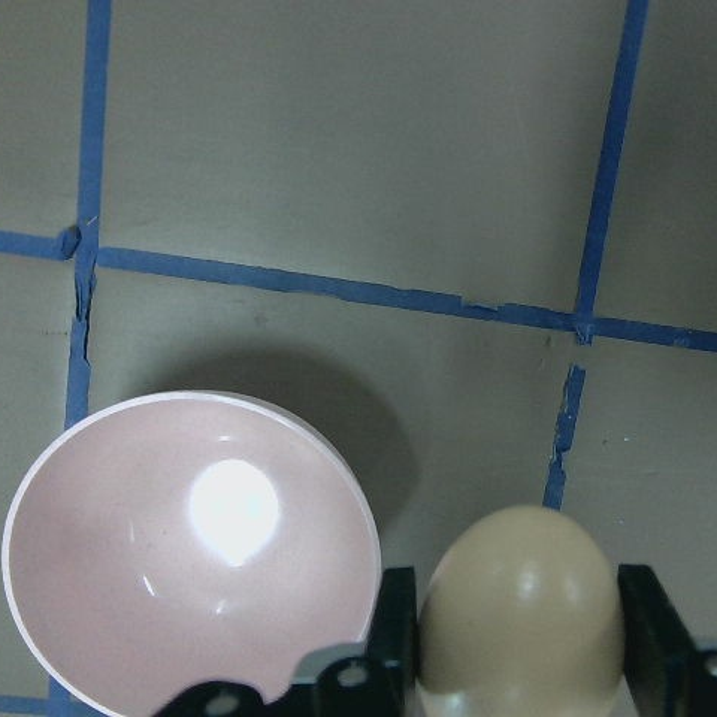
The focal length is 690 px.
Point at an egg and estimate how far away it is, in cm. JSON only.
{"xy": [522, 613], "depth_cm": 13.2}
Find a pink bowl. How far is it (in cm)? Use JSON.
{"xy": [190, 544], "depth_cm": 34.1}
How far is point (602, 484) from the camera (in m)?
0.363
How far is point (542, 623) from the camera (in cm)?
13.2
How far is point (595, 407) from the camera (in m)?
0.355
